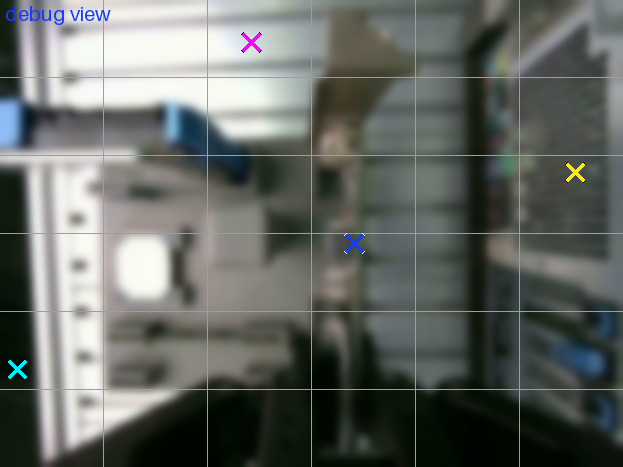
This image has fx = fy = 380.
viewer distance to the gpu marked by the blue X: 142 millimeters
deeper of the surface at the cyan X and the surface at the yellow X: the surface at the cyan X
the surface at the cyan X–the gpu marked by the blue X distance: 1502 millimeters
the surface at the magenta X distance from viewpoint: 314 millimeters
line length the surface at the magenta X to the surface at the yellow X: 255 millimeters
